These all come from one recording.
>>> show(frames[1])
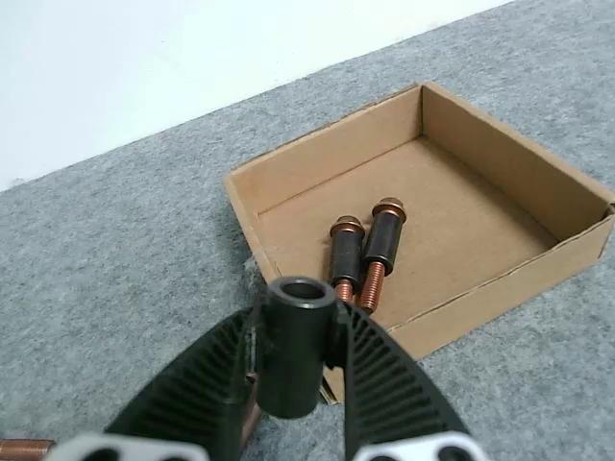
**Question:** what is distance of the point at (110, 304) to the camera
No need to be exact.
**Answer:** About 28 cm

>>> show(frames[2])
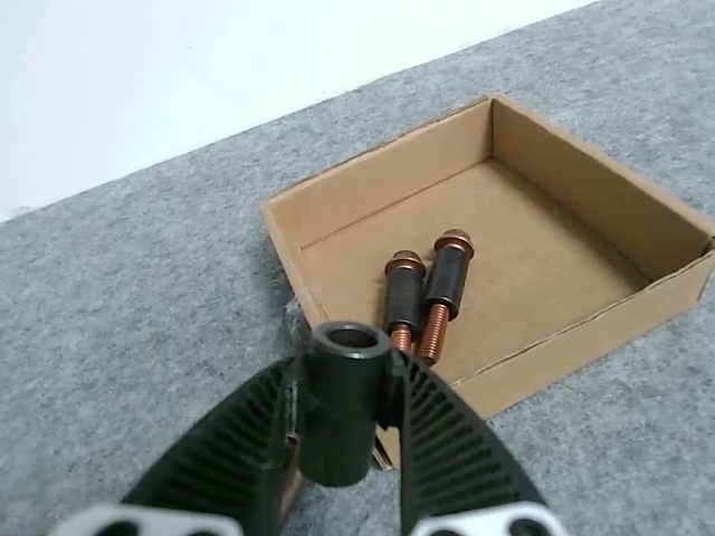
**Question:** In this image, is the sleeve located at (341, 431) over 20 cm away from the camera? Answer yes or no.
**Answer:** No

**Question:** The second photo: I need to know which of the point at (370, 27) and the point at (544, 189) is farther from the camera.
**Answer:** The point at (370, 27)

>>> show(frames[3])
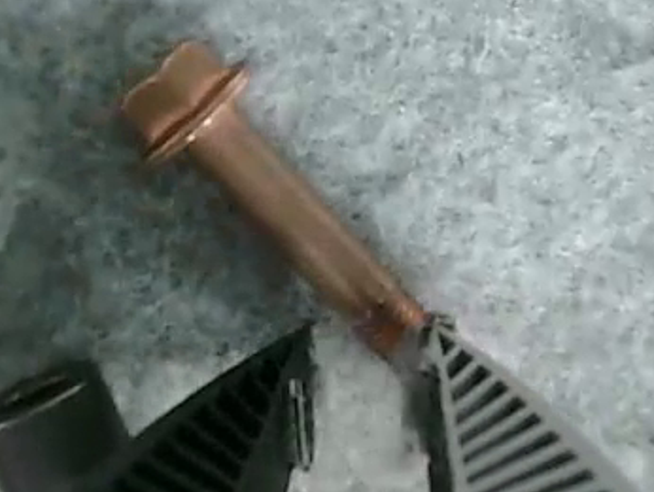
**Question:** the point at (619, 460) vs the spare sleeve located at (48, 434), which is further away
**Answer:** The point at (619, 460)

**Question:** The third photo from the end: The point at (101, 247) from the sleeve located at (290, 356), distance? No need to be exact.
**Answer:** About 26 cm

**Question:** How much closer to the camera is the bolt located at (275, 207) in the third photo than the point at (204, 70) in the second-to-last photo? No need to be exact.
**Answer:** 27 cm

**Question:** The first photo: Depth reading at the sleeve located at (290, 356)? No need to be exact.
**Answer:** About 12 cm

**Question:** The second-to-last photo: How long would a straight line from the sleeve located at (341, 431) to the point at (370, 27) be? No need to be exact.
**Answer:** About 38 cm

